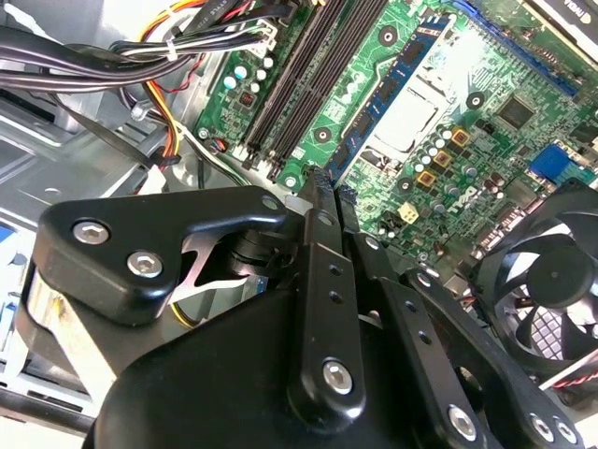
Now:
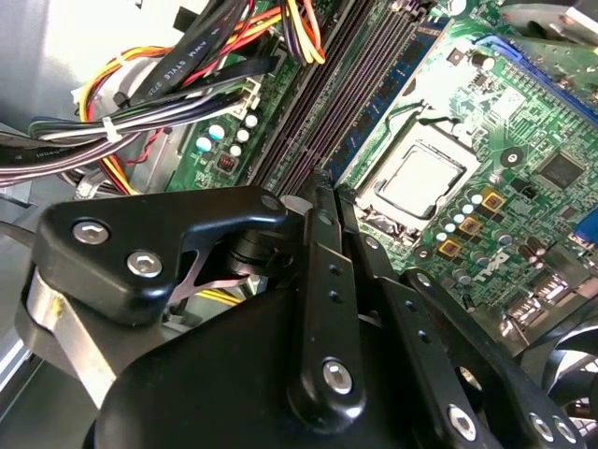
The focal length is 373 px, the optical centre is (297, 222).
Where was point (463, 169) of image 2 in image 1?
[436, 109]
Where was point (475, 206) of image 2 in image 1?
[446, 141]
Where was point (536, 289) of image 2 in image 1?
[500, 220]
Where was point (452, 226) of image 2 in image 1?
[428, 159]
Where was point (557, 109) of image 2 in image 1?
[510, 60]
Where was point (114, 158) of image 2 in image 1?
[159, 90]
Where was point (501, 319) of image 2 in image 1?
[472, 249]
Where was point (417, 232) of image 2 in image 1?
[399, 164]
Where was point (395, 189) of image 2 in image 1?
[381, 126]
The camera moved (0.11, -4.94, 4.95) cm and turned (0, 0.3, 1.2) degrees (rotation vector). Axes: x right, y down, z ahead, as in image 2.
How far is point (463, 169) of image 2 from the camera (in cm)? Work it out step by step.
Same point in image 1: (436, 109)
Lens distortion: small
Corrected for the turn = (436, 109) rotated by (0, -0.3, -1.2) degrees = (431, 106)
Shift in y = 106 − 169 = -63 px
Pixels from centre = 106 − 222 = -116 px
Depth = (focal length × move down − pixels from centre × move ahead) ÷ shift = (373 × (-4.94) − (-116) × 4.95) ÷ (-63) = (-1842.62 − (-574.2)) ÷ (-63) = -1268.42 ÷ (-63) = 20.1 cm
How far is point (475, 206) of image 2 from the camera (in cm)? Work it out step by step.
Same point in image 1: (446, 141)
Lens distortion: small
Corrected for the turn = (446, 141) rotated by (0, -0.3, -1.2) degrees = (442, 138)
Shift in y = 138 − 206 = -68 px
Pixels from centre = 138 − 222 = -84 px
Depth = (focal length × move down − pixels from centre × move ahead) ÷ shift = (373 × (-4.94) − (-84) × 4.95) ÷ (-68) = (-1842.62 − (-415.8)) ÷ (-68) = -1426.82 ÷ (-68) = 21.0 cm
